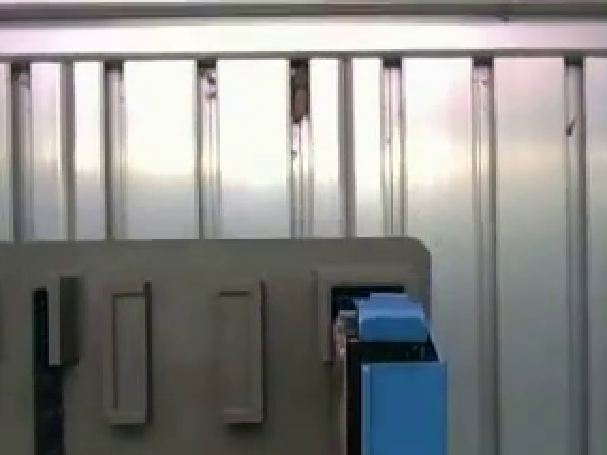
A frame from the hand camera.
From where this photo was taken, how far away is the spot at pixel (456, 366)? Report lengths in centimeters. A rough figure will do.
36 cm
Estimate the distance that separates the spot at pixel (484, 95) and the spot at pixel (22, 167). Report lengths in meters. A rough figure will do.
0.20 m
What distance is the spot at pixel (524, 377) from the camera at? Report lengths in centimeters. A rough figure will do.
36 cm
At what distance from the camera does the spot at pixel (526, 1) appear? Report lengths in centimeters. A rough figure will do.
37 cm
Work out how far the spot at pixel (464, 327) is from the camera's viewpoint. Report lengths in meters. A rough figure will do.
0.36 m
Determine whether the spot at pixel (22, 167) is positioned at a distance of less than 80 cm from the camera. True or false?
true
